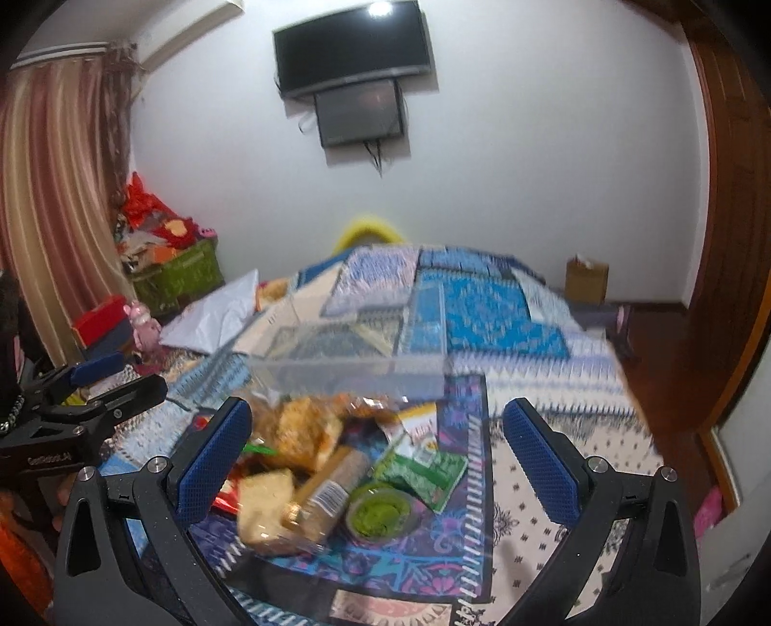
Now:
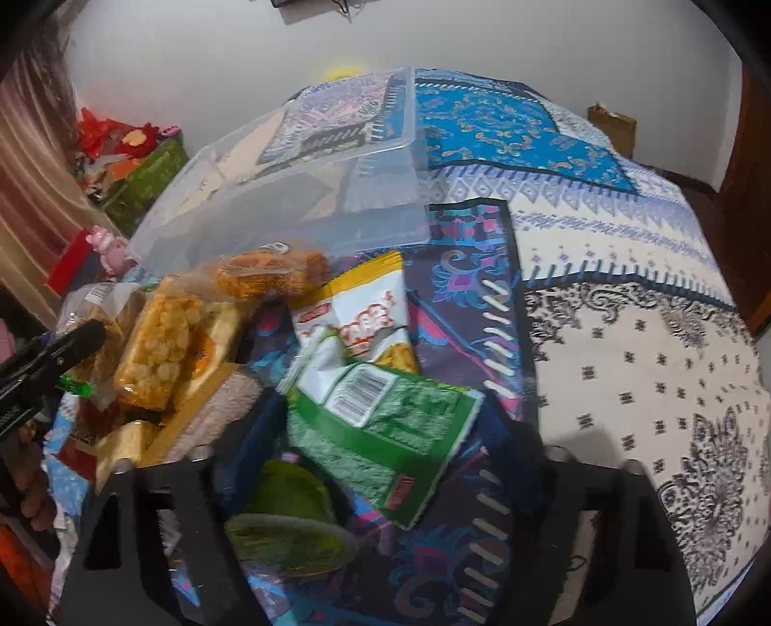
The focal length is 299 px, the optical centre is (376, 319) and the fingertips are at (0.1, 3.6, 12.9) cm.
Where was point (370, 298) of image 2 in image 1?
[421, 421]
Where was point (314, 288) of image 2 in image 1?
[391, 414]
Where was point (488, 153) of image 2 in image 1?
[478, 341]
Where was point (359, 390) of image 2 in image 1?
[425, 454]
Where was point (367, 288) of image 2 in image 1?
[420, 417]
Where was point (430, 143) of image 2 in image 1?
[444, 332]
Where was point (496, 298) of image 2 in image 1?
[474, 424]
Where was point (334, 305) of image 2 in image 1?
[403, 423]
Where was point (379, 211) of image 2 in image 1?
[415, 375]
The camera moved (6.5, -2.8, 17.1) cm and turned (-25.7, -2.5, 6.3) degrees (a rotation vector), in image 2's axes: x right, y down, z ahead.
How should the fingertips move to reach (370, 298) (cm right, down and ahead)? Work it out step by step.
In image 1: (421, 421)
Lens distortion: small
Corrected for the turn = (421, 421) rotated by (25.7, 2.5, -6.3) degrees = (436, 277)
Disparity in x = 436 - 370 = 66 px
Pixels from centre = 436 - 376 = 60 px
Depth = (focal length * move right - pixels from centre * move ahead) / disparity = (299 * 6.5 - 60 * 17.1) / 66 = (1943.5 - 1026) / 66 = 917.5 / 66 = 13.9 cm
Right of the camera = (x - centre x) * depth / focal length = (370 - 376) * 13.9 / 299 = -0.3 cm
Down from the camera = (y - centre y) * depth / focal length = (298 - 319) * 13.9 / 299 = -1.0 cm
Offset = (right, down, depth) - fingertips = (-0.3, -1.0, 13.9) - (0.1, 3.6, 12.9) = (-0.4, -4.6, 1.0) cm
Is that point where the fingertips would close? no
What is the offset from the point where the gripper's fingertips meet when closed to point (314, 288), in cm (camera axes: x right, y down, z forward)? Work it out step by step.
In image 1: (391, 414)
Lens distortion: small
Corrected for the turn = (391, 414) rotated by (25.7, 2.5, -6.3) degrees = (406, 274)
Disparity in x = 406 - 314 = 92 px
Pixels from centre = 406 - 376 = 30 px
Depth = (focal length * move right - pixels from centre * move ahead) / disparity = (299 * 6.5 - 30 * 17.1) / 92 = (1943.5 - 513) / 92 = 1430.5 / 92 = 15.5 cm
Right of the camera = (x - centre x) * depth / focal length = (314 - 376) * 15.5 / 299 = -3.2 cm
Down from the camera = (y - centre y) * depth / focal length = (288 - 319) * 15.5 / 299 = -1.6 cm
Offset = (right, down, depth) - fingertips = (-3.2, -1.6, 15.5) - (0.1, 3.6, 12.9) = (-3.3, -5.2, 2.6) cm
Is that point where the fingertips would close? no
